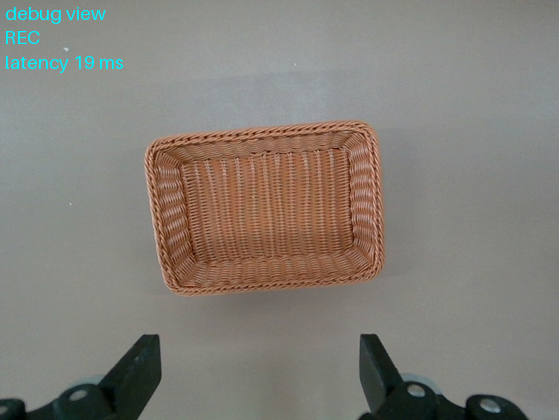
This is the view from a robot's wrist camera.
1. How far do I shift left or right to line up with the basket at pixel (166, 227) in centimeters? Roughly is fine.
17 cm left, roughly.
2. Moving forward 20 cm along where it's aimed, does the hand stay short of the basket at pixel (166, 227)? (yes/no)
Yes.
